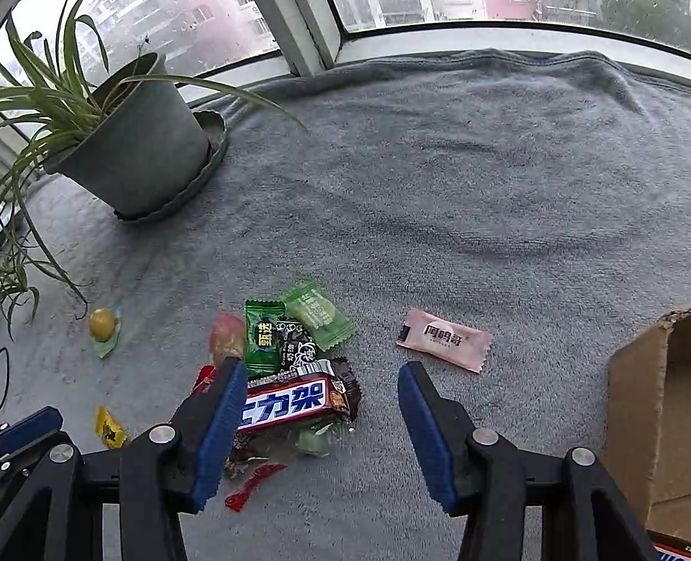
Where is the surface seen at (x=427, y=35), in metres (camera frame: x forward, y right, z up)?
(0.291, 0.090, 0.250)

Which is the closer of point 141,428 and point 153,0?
point 141,428

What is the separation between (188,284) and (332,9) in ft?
1.010

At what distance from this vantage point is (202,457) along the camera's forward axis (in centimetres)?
6.7

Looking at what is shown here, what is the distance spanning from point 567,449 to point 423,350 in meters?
0.098

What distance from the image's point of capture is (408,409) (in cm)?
10.1

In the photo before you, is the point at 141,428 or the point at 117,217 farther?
the point at 117,217

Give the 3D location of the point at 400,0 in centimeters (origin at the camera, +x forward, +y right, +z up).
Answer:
(27.1, 6.2, 28.2)

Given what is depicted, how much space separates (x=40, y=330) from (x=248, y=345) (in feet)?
1.063

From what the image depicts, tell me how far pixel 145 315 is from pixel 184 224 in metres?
0.089

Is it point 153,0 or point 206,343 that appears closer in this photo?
point 206,343

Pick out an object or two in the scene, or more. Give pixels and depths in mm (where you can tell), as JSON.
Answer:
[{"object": "cardboard box", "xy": [687, 409]}, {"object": "pink sachet", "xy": [444, 339], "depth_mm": 181}, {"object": "potted spider plant", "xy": [139, 156], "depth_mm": 245}]

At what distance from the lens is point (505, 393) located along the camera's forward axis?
162 millimetres

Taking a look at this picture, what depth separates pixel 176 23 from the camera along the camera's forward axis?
303 millimetres

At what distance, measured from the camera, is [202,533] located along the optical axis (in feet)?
0.543

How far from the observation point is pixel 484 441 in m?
0.074

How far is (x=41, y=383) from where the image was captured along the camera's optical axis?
266 millimetres

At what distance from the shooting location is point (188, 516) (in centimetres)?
17.3
